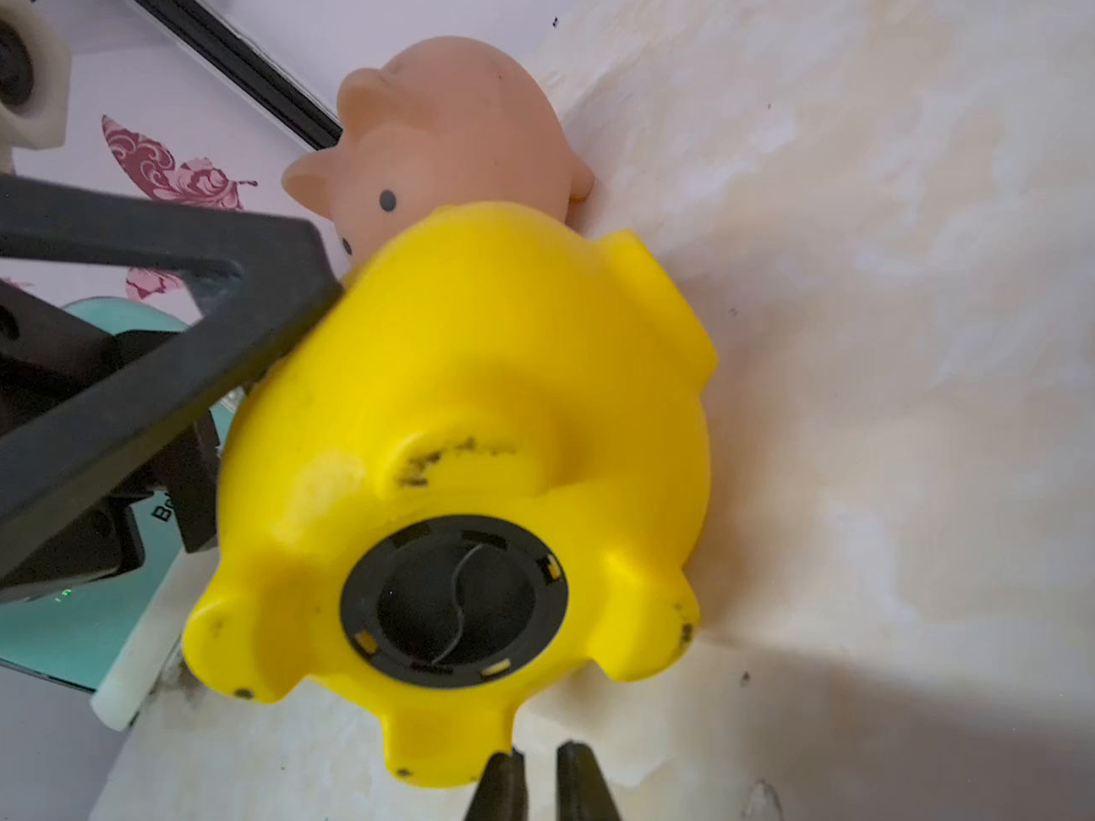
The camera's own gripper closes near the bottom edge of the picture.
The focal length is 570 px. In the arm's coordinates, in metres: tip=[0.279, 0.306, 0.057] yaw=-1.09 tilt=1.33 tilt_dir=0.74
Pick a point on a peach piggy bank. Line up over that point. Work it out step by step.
Peach piggy bank: pixel (449, 120)
Going straight down, the gripper lands at: (542, 783)
Error right in the picture ≈ -0.004 m
Error up in the picture ≈ 0.212 m
Picture right, in the arm's axes = (cos(yaw), sin(yaw)) = (cos(-1.09), sin(-1.09)) = (0.462, -0.887)
Picture up, in the arm's axes = (-sin(yaw), cos(yaw)) = (0.887, 0.462)
Move = error right × picture right + error up × picture up = -0.004 × (0.462, -0.887) + 0.212 × (0.887, 0.462) = (0.186, 0.101) m
Target = tip + move = (0.279, 0.306) + (0.186, 0.101) = (0.465, 0.407) m
Length of the move = √(0.186² + 0.101²) = 0.212 m
Lined up already (within 0.02 m)? 0.212 ≥ 0.02, so no
